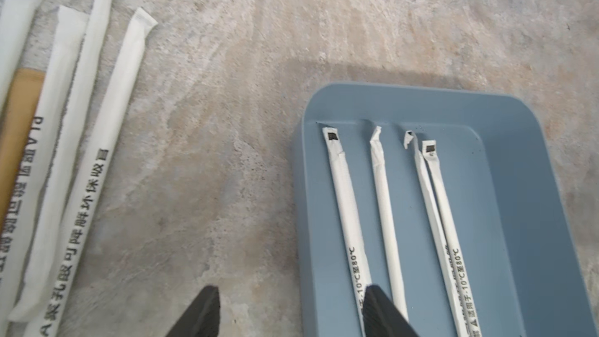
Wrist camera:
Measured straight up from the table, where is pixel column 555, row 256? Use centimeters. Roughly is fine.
3 cm
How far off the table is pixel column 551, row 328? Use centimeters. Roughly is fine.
2 cm
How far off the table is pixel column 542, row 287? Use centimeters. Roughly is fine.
2 cm
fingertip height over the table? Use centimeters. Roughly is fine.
7 cm
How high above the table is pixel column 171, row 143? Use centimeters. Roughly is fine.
0 cm
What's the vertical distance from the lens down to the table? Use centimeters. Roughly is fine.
17 cm
